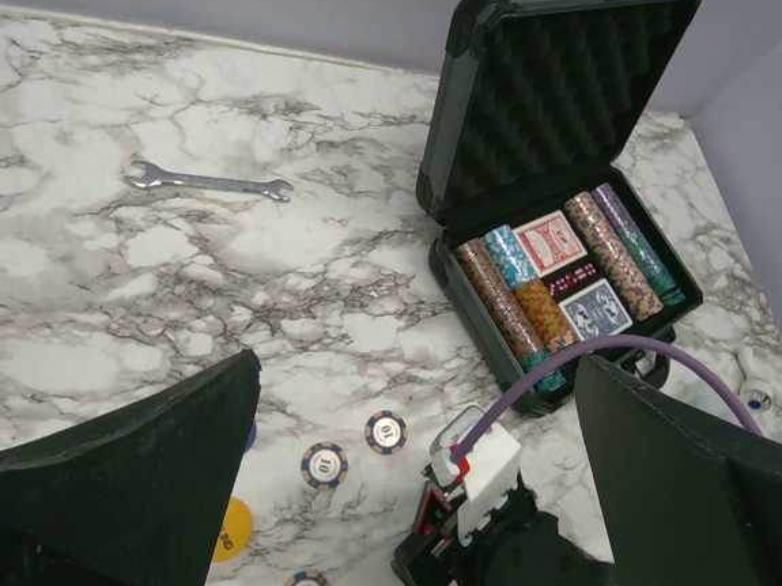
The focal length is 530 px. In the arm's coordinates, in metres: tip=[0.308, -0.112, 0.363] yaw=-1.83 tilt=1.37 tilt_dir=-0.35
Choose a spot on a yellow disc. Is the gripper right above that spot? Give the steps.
Yellow disc: pixel (237, 529)
Where the gripper would land: (257, 501)
Gap right in the picture ≈ -0.013 m
Gap up in the picture ≈ -0.022 m
Picture right, in the arm's axes = (cos(yaw), sin(yaw)) = (cos(-1.83), sin(-1.83)) = (-0.256, -0.967)
Picture up, in the arm's axes = (-sin(yaw), cos(yaw)) = (0.967, -0.256)
Move = gap right × picture right + gap up × picture up = -0.013 × (-0.256, -0.967) + (-0.022) × (0.967, -0.256) = (-0.018, 0.018) m
Goal = tip + move = (0.308, -0.112) + (-0.018, 0.018) = (0.290, -0.094) m
Length of the move = √((-0.018)² + 0.018²) = 0.025 m
Lined up (within 0.02 m)? 0.025 ≥ 0.02, so no
